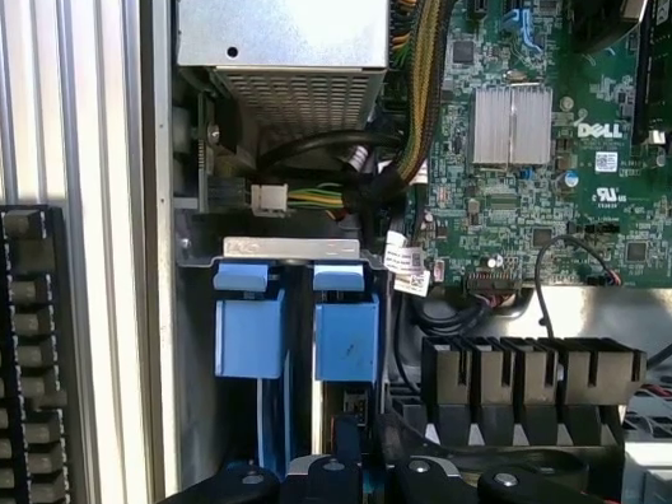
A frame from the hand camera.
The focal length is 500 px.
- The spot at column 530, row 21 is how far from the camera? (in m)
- about 0.290 metres
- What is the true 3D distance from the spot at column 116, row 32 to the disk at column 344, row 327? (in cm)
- about 26.2 centimetres
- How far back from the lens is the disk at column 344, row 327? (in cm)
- about 16.6 centimetres
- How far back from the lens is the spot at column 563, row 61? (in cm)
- about 29.8 centimetres
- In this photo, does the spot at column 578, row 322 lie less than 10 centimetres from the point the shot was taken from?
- no
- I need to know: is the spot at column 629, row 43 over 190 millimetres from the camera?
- yes
